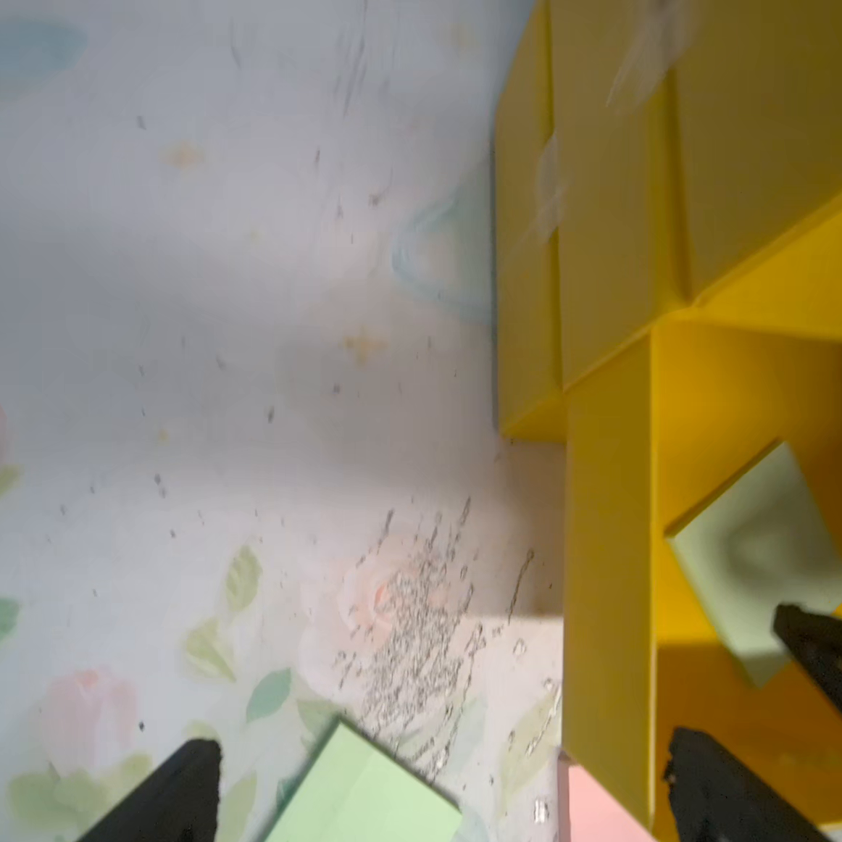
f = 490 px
**quick one: does the green note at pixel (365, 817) move right or left to get to the yellow plastic drawer at pixel (640, 409)? Answer in JSON.**
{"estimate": "right"}

**In the picture, does the path from the yellow plastic drawer at pixel (640, 409) to the green note go down or up? Answer in JSON.**
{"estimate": "down"}

**For the green note to reach the yellow plastic drawer at pixel (640, 409), which depth direction relative to the camera is needed: farther or closer? Answer in JSON.**
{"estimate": "closer"}

